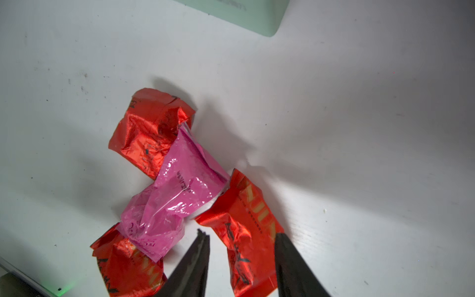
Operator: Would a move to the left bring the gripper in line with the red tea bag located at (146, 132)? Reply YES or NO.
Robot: YES
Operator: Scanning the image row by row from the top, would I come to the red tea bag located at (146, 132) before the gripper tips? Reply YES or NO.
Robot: YES
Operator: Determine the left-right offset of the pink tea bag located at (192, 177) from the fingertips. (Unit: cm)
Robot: left by 3.4 centimetres
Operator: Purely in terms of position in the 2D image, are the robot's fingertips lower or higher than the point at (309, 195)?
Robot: lower
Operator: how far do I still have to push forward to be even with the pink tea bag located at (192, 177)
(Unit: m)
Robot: 0.036 metres
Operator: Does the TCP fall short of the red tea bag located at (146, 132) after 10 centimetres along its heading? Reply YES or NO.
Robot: NO
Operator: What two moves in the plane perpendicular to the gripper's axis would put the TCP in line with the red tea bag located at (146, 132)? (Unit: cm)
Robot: left by 7.9 centimetres, then up by 3.6 centimetres
